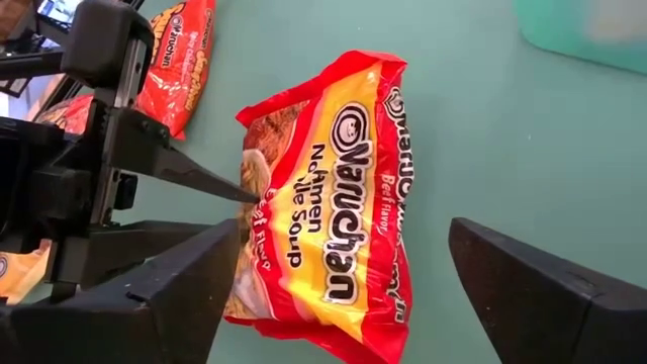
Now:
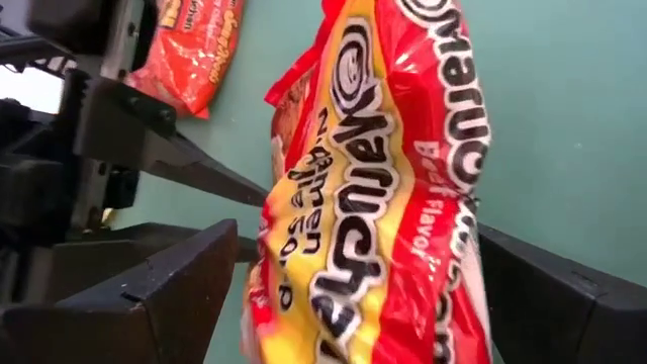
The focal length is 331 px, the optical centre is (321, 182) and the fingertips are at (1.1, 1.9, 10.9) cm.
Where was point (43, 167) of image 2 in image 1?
[80, 175]
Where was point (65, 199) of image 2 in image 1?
[88, 201]
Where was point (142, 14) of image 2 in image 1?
[144, 56]
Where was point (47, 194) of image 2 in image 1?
[80, 196]
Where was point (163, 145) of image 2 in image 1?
[169, 156]
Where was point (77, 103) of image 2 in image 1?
[98, 126]
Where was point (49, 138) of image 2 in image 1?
[77, 152]
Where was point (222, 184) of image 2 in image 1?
[215, 186]
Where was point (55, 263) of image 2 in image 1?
[90, 247]
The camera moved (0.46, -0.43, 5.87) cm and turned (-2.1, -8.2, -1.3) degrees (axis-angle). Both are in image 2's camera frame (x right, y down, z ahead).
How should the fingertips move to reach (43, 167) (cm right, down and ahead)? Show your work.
Match in image 1: (80, 175)
Lens distortion: small
Corrected for the turn = (80, 175) rotated by (2.1, 8.2, 1.3) degrees = (146, 159)
Shift in x = 146 - 43 = 103 px
Pixels from centre = 146 - 321 = -175 px
Depth = (focal length * move right - pixels from centre * move ahead) / shift = (331 * 0.46 - (-175) * 5.87) / 103 = (152.26 - (-1027.25)) / 103 = 1179.51 / 103 = 11.5 cm
Right of the camera = (x - centre x) * depth / focal length = (43 - 321) * 11.5 / 331 = -9.7 cm
Down from the camera = (y - centre y) * depth / focal length = (167 - 182) * 11.5 / 331 = -0.5 cm
Offset = (right, down, depth) - fingertips = (-9.7, -0.5, 11.5) - (1.1, 1.9, 10.9) = (-10.8, -2.4, 0.6) cm
Would the fingertips close on that exact spot? no
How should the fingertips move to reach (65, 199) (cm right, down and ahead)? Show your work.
Match in image 1: (88, 201)
Lens distortion: small
Corrected for the turn = (88, 201) rotated by (2.1, 8.2, 1.3) degrees = (153, 183)
Shift in x = 153 - 65 = 88 px
Pixels from centre = 153 - 321 = -168 px
Depth = (focal length * move right - pixels from centre * move ahead) / shift = (331 * 0.46 - (-168) * 5.87) / 88 = (152.26 - (-986.16)) / 88 = 1138.42 / 88 = 12.9 cm
Right of the camera = (x - centre x) * depth / focal length = (65 - 321) * 12.9 / 331 = -10.0 cm
Down from the camera = (y - centre y) * depth / focal length = (199 - 182) * 12.9 / 331 = 0.7 cm
Offset = (right, down, depth) - fingertips = (-10.0, 0.7, 12.9) - (1.1, 1.9, 10.9) = (-11.1, -1.2, 2.0) cm
Would the fingertips close on that exact spot? no
